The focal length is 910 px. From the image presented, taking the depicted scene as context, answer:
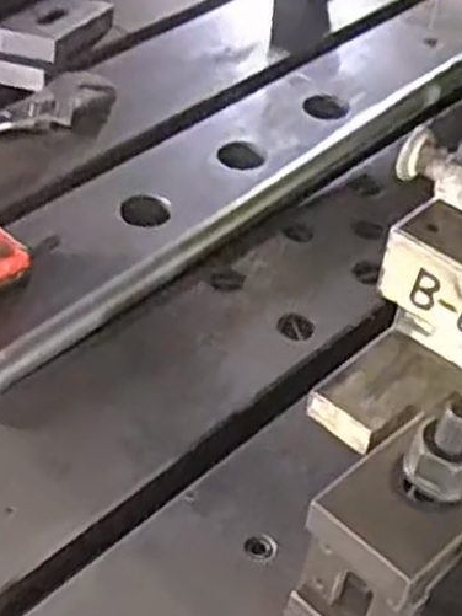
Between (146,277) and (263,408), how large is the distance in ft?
0.638

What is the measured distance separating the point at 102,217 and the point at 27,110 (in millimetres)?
227

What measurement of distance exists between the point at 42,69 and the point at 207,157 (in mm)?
292

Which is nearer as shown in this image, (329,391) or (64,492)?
(329,391)

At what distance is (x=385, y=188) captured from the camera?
3.935ft

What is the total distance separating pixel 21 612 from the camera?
695 mm

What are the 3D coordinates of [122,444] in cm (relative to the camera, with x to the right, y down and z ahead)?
(-9.9, 12.4, 82.0)

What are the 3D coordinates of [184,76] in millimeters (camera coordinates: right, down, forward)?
(-68, -326, 1355)

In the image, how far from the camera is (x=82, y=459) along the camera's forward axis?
2.660 feet

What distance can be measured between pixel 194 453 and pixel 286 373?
0.422 feet

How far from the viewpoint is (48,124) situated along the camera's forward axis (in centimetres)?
120.6

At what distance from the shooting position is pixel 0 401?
2.769 feet

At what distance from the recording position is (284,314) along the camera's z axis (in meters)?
0.949

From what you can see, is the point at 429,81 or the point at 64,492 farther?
the point at 429,81

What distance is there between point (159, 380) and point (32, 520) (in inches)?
7.31

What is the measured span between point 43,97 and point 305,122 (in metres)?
0.352

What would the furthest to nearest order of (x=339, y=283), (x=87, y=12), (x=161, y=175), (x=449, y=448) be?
(x=87, y=12), (x=161, y=175), (x=339, y=283), (x=449, y=448)

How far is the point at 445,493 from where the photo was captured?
1.947 feet

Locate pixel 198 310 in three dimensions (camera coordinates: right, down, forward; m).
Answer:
(-0.033, 0.003, 0.920)

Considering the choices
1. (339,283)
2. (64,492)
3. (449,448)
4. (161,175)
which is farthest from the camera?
(161,175)

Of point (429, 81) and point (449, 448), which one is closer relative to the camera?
point (449, 448)

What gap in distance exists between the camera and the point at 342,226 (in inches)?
45.55

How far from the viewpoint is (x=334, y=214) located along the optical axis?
1.165 meters
